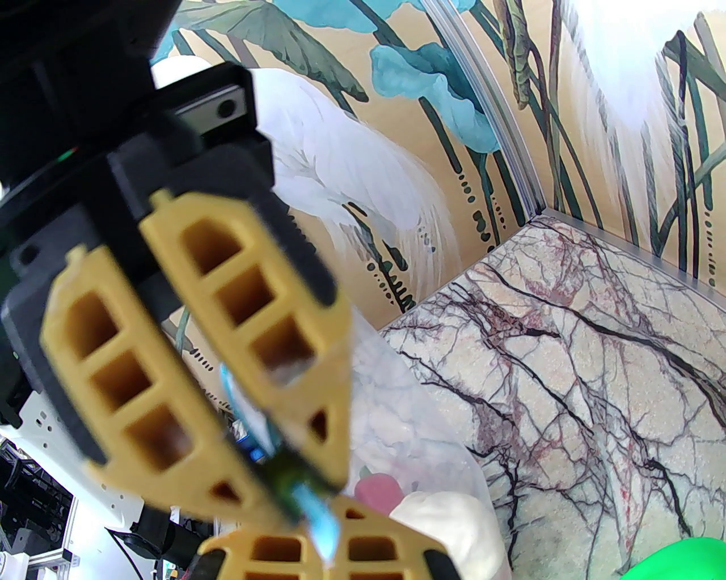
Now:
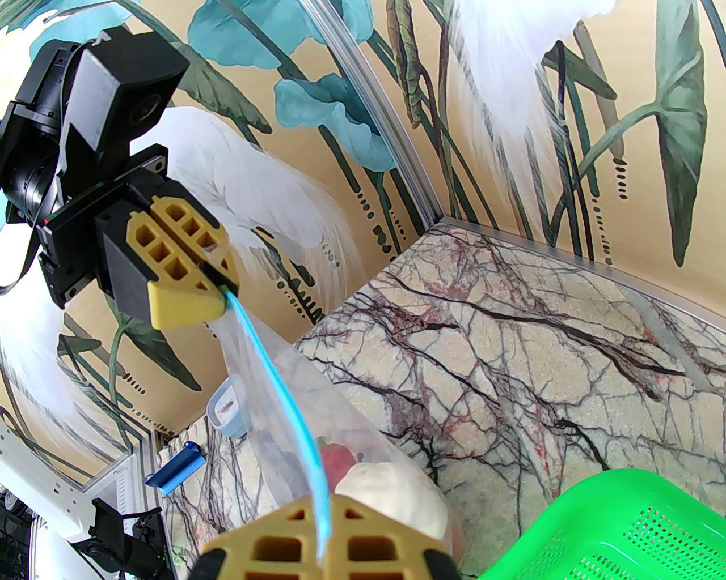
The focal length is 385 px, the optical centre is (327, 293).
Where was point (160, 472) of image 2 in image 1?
hidden
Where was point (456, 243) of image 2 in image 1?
[560, 239]
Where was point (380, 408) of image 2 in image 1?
[467, 419]
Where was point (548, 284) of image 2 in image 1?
[653, 299]
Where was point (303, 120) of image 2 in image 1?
[402, 90]
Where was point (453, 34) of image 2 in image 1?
[566, 9]
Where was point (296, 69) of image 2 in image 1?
[394, 35]
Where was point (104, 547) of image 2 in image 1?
[143, 542]
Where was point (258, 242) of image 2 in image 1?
[350, 219]
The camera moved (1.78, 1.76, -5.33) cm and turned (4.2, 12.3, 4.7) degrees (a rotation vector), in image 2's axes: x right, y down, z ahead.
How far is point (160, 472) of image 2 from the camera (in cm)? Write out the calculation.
Same point in image 1: hidden, so can't triangulate
Depth by eye ≈ 50.6 cm
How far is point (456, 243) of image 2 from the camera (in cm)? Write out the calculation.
Same point in image 1: (560, 239)
Lens distortion: too large to triangulate
Depth by eye ≈ 63.0 cm
